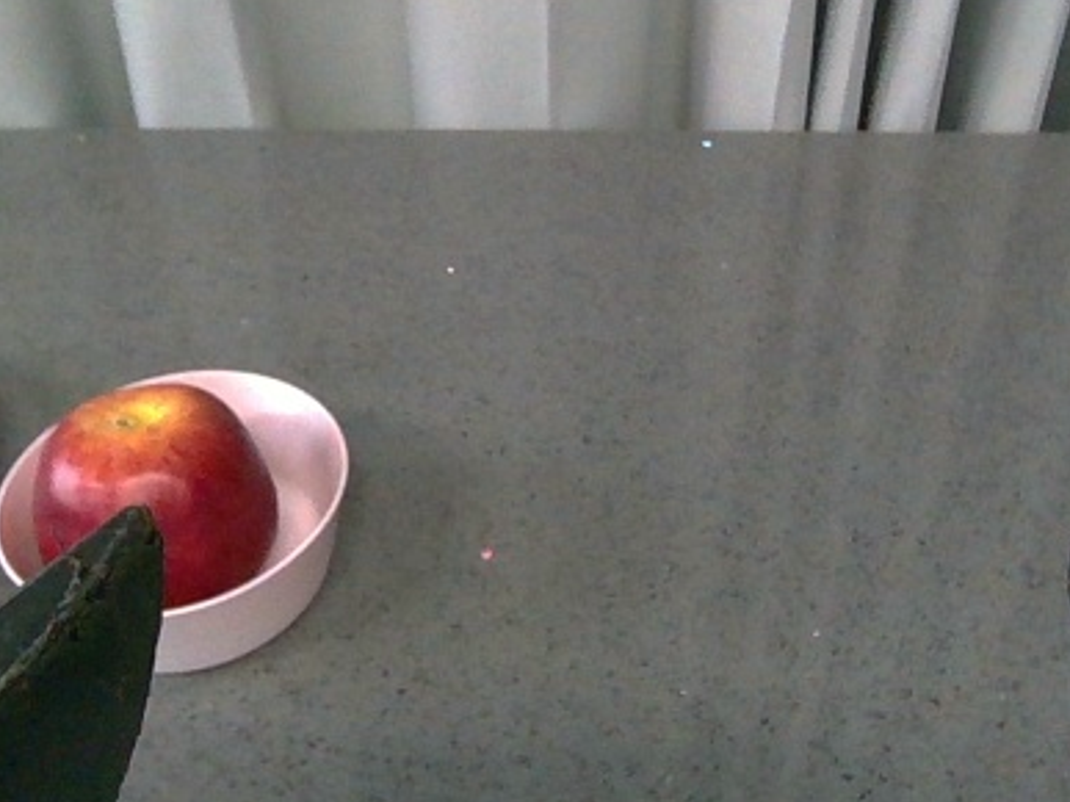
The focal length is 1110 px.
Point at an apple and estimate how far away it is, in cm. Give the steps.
Location: (167, 446)
Edges: (42, 445), (275, 532)
Size in the image = √((275 − 42)² + (532 − 445)²) = 249 px
Real size ≈ 8.3 cm
Depth = focal length × real size / size in the image = 1110 × 8.3 / 249 = 37.0 cm
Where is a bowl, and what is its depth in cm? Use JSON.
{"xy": [299, 443], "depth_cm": 42.5}
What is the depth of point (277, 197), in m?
0.66
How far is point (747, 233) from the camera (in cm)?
61.6
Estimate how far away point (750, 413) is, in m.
0.48
